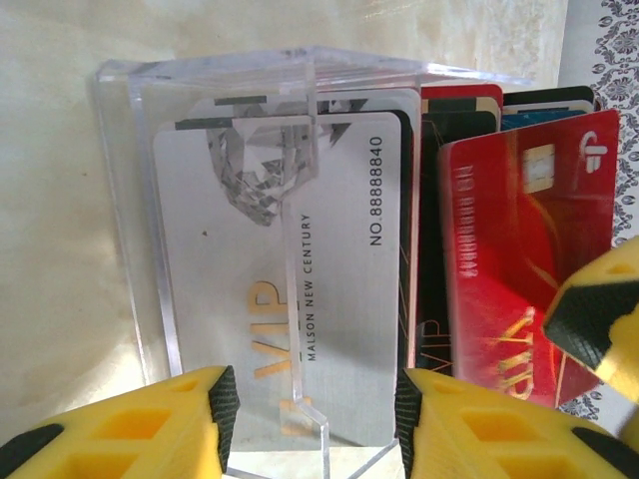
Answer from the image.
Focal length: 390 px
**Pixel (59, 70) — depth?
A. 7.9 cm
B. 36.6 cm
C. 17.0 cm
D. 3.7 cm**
A.

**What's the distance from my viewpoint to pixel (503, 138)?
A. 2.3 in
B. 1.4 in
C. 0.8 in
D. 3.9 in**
D.

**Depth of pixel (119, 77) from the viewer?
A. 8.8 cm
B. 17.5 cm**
A.

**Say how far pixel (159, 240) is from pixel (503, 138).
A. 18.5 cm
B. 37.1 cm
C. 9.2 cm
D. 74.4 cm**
C.

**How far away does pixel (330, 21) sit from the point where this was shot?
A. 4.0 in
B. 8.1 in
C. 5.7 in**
C.

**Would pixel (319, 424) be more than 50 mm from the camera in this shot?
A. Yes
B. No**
A.

